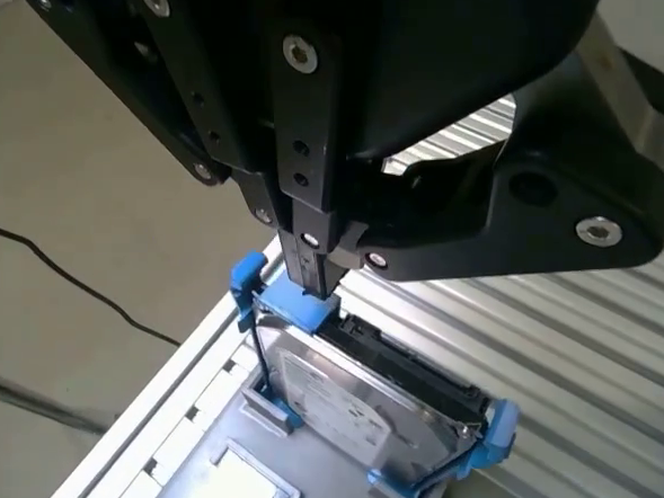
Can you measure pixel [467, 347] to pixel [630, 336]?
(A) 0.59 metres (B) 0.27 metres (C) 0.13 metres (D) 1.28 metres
C

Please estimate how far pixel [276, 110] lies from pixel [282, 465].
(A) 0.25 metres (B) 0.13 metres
A

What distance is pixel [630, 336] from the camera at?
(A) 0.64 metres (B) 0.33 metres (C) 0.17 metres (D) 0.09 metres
B

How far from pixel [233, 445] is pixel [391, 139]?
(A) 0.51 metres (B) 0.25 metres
B

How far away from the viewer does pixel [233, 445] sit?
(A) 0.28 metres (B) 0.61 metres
A

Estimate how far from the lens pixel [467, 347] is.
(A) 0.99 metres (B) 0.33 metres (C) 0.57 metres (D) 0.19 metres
B

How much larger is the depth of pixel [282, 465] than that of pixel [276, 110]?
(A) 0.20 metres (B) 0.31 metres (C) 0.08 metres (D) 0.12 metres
A

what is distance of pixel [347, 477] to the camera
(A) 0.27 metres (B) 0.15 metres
A

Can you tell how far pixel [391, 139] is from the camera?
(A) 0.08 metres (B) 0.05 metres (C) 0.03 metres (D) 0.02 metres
A

